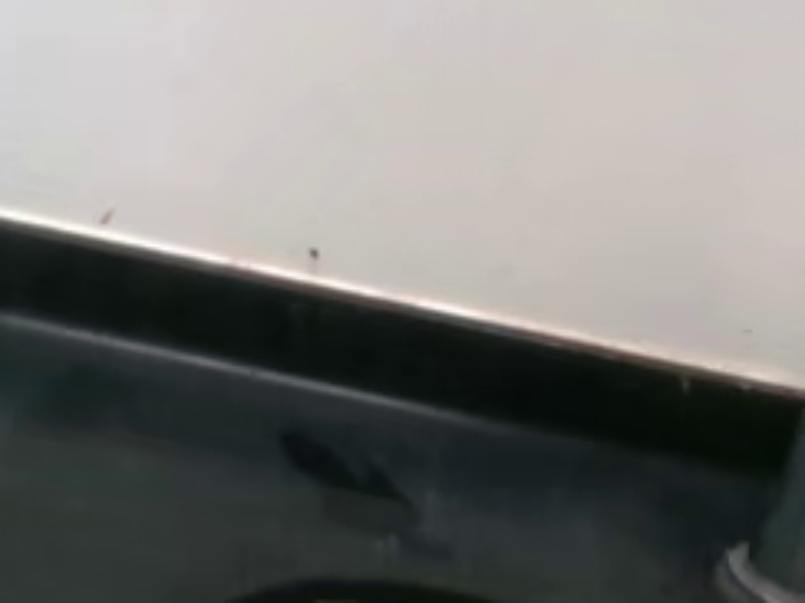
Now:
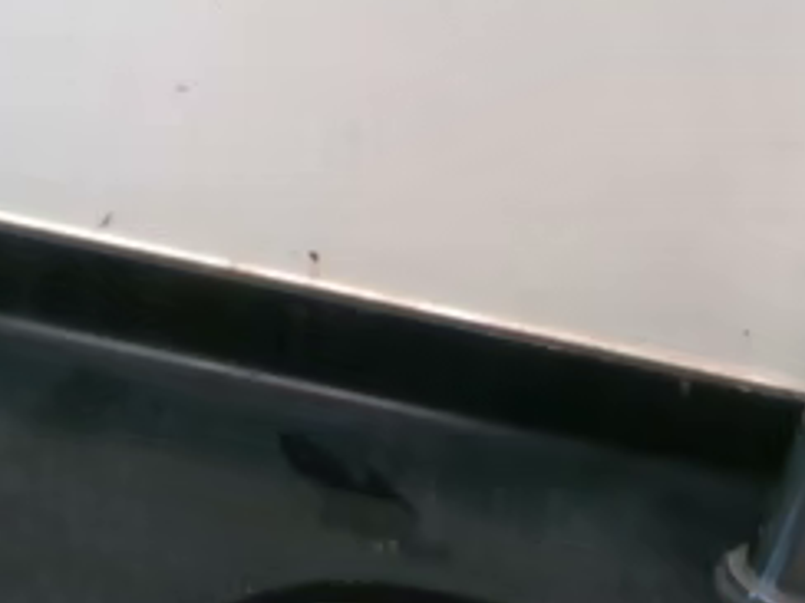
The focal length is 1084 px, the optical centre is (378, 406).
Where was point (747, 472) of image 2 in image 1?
[748, 470]
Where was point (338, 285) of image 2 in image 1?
[338, 282]
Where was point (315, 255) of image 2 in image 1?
[315, 252]
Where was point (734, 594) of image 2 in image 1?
[735, 592]
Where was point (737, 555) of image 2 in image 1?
[738, 553]
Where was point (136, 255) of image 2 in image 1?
[136, 252]
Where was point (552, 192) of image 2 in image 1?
[553, 190]
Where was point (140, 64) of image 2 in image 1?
[139, 61]
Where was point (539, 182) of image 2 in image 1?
[540, 180]
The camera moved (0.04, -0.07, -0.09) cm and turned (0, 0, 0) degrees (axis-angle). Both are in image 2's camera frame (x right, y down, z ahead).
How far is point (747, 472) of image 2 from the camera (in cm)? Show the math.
In image 1: (748, 470)
Lens distortion: small
Without the rotation = (748, 470) rotated by (0, 0, 0) degrees = (748, 470)
Parallax in y = 470 - 472 = -2 px, too small to triangulate
Depth ~ 50.2 cm
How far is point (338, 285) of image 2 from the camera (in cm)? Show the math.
In image 1: (338, 282)
Lens distortion: small
Without the rotation = (338, 282) rotated by (0, 0, 0) degrees = (338, 282)
Parallax in y = 282 - 285 = -3 px, too small to triangulate
Depth ~ 51.1 cm
